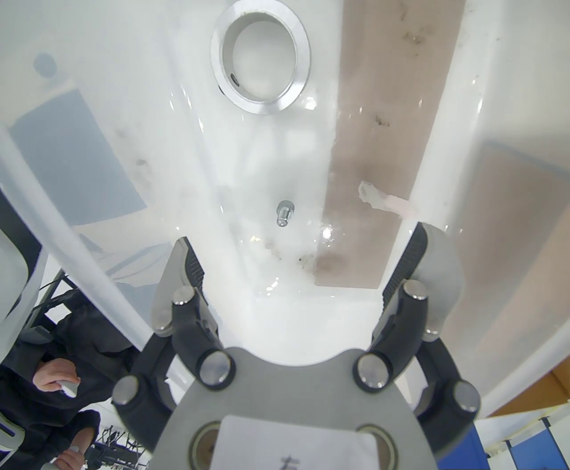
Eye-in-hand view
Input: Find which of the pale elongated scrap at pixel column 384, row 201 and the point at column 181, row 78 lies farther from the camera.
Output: pale elongated scrap at pixel column 384, row 201
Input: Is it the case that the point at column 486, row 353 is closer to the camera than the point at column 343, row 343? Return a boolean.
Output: true
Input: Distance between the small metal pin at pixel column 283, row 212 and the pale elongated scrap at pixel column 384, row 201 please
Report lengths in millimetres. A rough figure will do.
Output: 72
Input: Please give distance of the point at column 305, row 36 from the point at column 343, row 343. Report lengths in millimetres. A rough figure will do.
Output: 302
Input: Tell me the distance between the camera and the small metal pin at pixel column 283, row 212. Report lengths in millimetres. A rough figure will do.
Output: 151
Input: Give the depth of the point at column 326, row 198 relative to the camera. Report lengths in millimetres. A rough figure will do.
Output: 155
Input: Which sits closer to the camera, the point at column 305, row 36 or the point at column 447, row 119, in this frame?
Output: point at column 305, row 36
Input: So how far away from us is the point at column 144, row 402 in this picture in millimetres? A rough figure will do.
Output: 61
